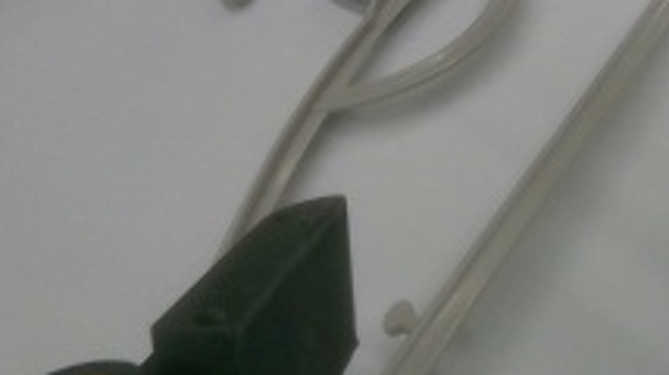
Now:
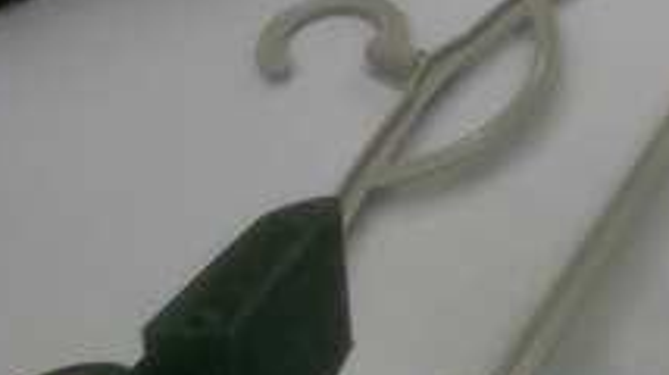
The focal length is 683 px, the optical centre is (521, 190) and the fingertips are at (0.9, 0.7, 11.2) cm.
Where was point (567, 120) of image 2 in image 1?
[528, 40]
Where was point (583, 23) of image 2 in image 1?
out of view
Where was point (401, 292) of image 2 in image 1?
[358, 211]
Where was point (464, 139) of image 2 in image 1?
[424, 61]
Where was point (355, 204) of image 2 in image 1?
[314, 127]
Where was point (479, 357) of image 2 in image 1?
[430, 273]
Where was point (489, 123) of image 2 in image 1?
[449, 45]
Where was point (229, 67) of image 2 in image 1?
out of view
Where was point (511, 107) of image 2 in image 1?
[471, 30]
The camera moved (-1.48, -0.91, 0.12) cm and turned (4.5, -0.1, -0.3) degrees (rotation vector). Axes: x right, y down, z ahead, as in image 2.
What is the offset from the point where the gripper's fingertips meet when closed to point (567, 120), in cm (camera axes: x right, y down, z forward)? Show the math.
Same point in image 1: (528, 40)
Lens distortion: small
Corrected for the turn = (528, 40) rotated by (-4.5, 0.1, 0.3) degrees = (530, 95)
Parallax in x = 530 - 567 = -37 px
Pixels from centre = 530 - 521 = 9 px
Depth = (focal length × move right - pixels from centre × move ahead) / parallax = (683 × (-1.48) - 9 × 0.12) / (-37) = (-1010.84 - 1.08) / (-37) = -1011.92 / (-37) = 27.3 cm
Right of the camera = (x - centre x) × depth / focal length = (567 - 521) × 27.3 / 683 = 1.8 cm
Down from the camera = (y - centre y) × depth / focal length = (120 - 190) × 27.3 / 683 = -2.8 cm
From the fingertips = (right, down, depth) - fingertips = (1.8, -2.8, 27.3) - (0.9, 0.7, 11.2) = (0.9, -3.5, 16.1) cm
Would closing now pinch that exact spot? no
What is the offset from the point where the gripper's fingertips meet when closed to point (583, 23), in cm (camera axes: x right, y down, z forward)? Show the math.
Same point in image 1: out of view, so can't triangulate
Depth by eye ≈ 30.0 cm
Right of the camera = (x - centre x) × depth / focal length = (583 - 521) × 30.0 / 683 = 2.7 cm
Down from the camera = (y - centre y) × depth / focal length = (23 - 190) × 30.0 / 683 = -7.3 cm
From the fingertips = (right, down, depth) - fingertips = (2.7, -7.3, 30.0) - (0.9, 0.7, 11.2) = (1.8, -8.0, 18.8) cm
Would closing now pinch that exact spot? no
